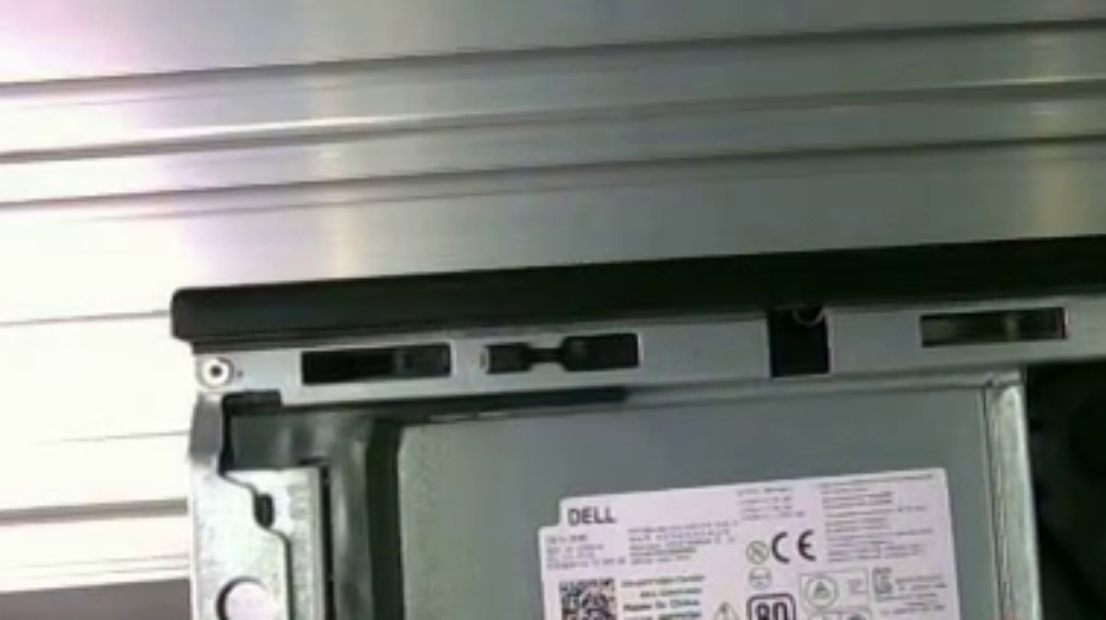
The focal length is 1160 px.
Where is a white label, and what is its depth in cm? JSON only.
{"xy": [770, 595], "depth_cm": 21.7}
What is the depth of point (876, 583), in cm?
21.7
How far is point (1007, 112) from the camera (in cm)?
38.6
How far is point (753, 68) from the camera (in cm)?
38.4
